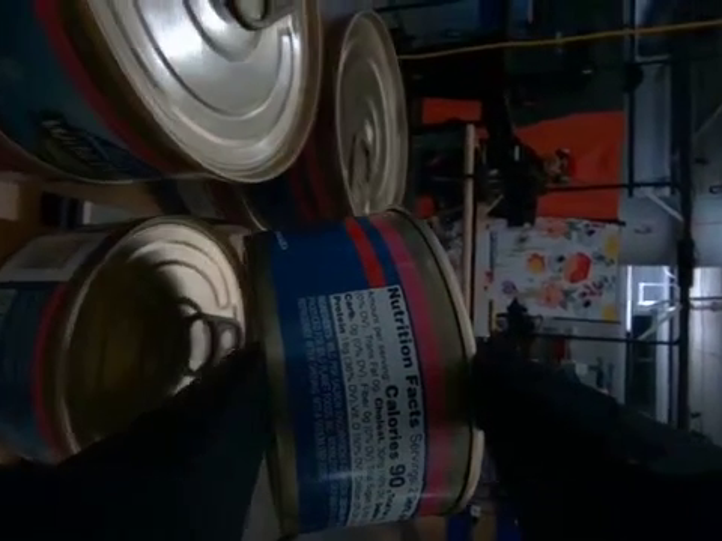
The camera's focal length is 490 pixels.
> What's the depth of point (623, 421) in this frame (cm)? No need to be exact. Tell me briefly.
It's 7cm away.
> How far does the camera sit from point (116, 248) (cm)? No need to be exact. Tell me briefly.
The depth is 13cm.
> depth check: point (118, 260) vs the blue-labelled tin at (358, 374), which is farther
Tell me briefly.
Point (118, 260) is the farther one.
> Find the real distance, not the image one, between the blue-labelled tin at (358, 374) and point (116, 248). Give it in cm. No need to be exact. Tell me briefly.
8cm or so.
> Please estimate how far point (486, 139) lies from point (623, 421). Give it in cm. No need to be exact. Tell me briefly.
Looks like 261cm.
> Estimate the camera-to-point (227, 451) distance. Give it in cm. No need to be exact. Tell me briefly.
Somewhere near 7cm.
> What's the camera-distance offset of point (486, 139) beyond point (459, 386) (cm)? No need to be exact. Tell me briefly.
Around 242cm, I think.
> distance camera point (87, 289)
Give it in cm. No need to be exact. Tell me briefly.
Approximately 12cm.
